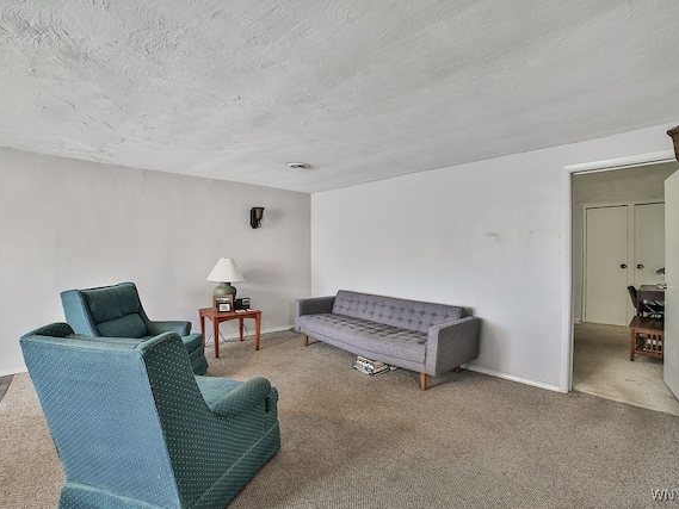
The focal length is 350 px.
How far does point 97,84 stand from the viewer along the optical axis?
1942mm

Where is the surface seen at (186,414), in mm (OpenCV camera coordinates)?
(-626, 656, 1418)

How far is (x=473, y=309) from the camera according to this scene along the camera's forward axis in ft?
11.8

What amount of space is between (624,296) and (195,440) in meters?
6.57

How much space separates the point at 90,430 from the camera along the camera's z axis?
1.44 metres

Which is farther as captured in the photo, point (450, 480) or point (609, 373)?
point (609, 373)

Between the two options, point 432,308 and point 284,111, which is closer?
point 284,111

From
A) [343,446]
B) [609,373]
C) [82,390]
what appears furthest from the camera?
[609,373]

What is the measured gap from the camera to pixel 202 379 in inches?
87.0

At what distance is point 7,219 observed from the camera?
330cm

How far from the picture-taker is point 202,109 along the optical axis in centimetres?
229

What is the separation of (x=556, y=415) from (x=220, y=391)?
2.42 m

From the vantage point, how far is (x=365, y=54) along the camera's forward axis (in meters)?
1.65

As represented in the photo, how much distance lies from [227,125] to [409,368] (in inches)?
101

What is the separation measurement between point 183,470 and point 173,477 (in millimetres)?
40

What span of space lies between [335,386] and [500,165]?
104 inches

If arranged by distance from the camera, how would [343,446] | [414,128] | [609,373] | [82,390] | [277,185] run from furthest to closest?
[277,185]
[609,373]
[414,128]
[343,446]
[82,390]

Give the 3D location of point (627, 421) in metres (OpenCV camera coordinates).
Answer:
(2.06, 1.20, 2.48)

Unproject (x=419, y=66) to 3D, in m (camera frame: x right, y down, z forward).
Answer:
(0.41, -0.96, 1.76)

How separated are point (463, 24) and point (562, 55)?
1.93 ft

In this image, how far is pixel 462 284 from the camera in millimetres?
3697

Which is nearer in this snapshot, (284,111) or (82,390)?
(82,390)

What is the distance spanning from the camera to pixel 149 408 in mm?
1286
